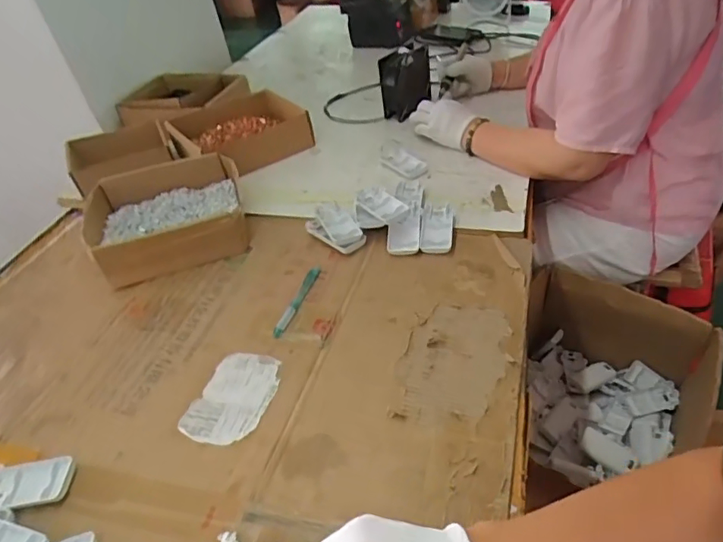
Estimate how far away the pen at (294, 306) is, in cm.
69.4
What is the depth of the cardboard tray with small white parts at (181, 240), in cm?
79.6
